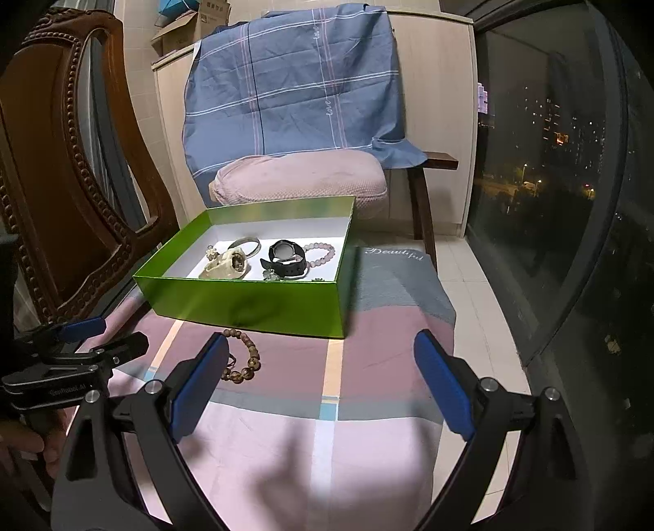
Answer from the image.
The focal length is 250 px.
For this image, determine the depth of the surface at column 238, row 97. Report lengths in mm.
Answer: The depth is 854 mm.
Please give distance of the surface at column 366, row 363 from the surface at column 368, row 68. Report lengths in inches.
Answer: I get 40.5 in.
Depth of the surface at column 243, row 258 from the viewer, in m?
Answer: Approximately 0.352 m.
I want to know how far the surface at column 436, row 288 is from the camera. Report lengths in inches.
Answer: The surface at column 436, row 288 sits about 11.9 in away.
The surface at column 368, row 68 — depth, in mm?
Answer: Depth: 754 mm.
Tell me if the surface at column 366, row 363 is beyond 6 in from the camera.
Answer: yep
